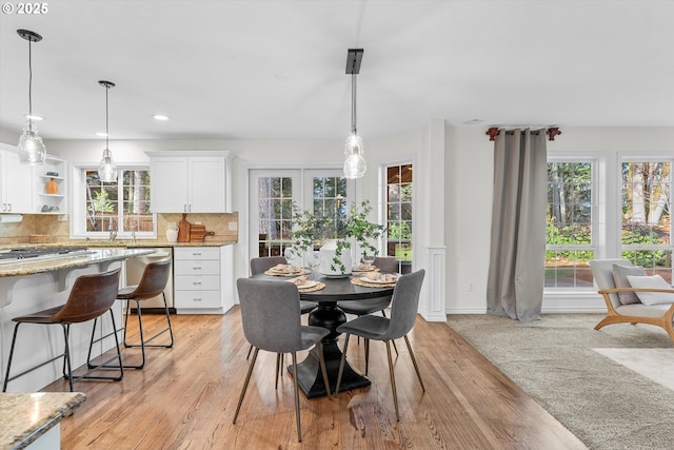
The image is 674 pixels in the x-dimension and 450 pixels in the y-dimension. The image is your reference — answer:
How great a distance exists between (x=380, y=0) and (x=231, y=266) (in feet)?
13.1

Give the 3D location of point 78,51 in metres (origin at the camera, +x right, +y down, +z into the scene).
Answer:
(-1.88, -1.27, 2.58)

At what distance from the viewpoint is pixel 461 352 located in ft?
10.8

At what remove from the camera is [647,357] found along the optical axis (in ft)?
10.3

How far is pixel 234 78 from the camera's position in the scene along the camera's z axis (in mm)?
3062

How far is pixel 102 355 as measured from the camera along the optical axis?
3258 millimetres

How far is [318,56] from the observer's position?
8.73 feet

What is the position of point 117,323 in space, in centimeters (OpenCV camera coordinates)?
(-215, 96, 346)

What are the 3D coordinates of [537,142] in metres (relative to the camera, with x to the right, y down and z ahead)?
(2.53, -1.03, 4.46)

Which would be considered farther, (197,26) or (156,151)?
(156,151)

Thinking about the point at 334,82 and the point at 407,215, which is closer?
the point at 334,82

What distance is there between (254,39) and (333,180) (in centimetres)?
297

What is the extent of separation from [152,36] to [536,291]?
4.74 metres

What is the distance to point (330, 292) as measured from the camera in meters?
2.22

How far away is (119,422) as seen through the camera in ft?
7.13

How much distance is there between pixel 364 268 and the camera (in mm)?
2986

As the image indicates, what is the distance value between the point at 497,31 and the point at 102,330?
13.2ft

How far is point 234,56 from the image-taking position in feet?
8.73

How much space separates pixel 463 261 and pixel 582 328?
1.45 metres

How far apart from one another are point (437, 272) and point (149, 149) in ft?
14.4

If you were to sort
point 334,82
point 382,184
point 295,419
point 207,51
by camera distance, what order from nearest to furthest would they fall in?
point 295,419, point 207,51, point 334,82, point 382,184

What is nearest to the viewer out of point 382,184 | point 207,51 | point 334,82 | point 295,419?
point 295,419

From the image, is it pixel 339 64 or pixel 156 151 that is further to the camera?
pixel 156 151
